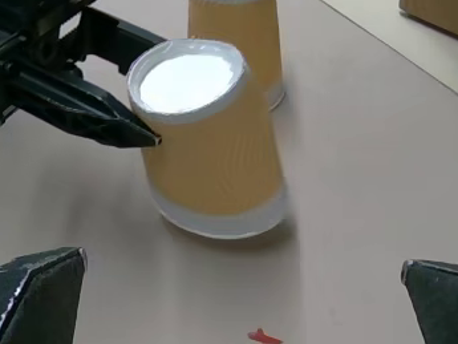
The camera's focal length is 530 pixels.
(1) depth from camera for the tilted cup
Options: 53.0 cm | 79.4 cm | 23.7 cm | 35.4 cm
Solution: 23.7 cm
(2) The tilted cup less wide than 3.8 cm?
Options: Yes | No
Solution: No
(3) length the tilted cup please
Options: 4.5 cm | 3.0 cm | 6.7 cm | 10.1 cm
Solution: 10.1 cm
